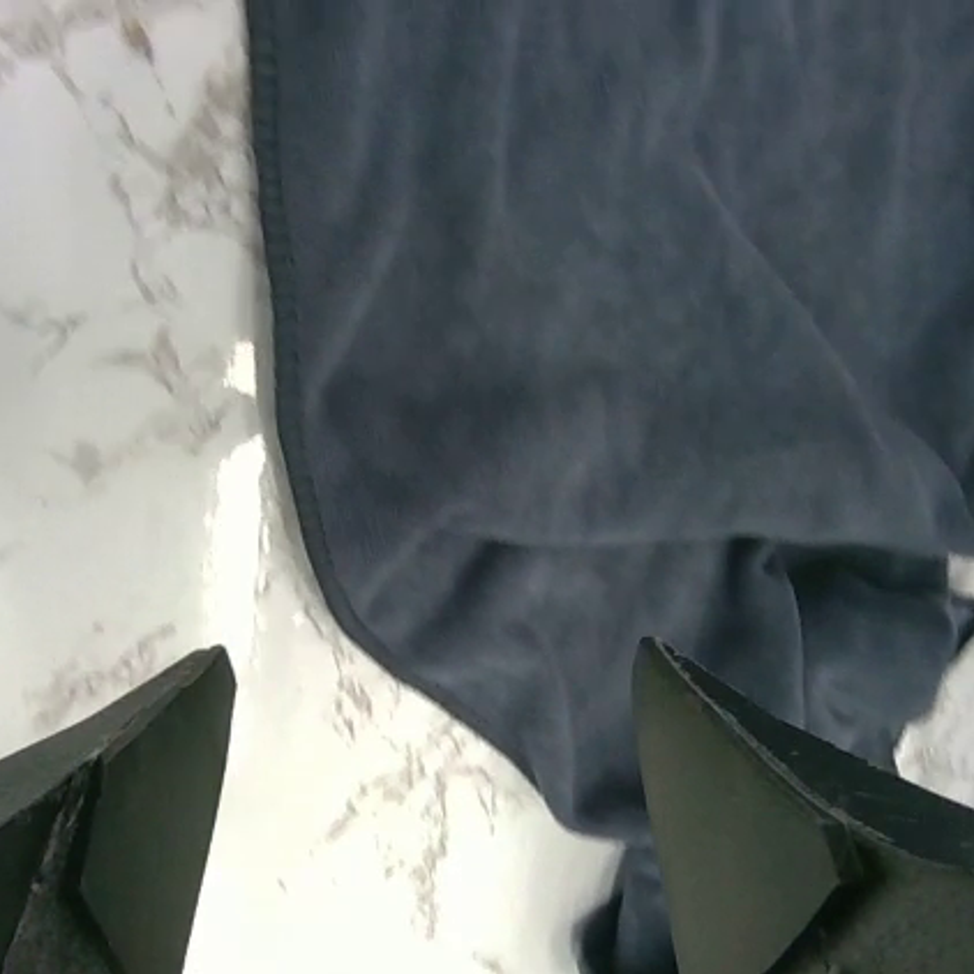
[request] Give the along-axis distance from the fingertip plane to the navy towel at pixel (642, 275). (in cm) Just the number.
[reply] 14.1
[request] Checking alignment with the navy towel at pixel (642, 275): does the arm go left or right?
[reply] right
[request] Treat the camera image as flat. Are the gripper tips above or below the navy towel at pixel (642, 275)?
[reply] below
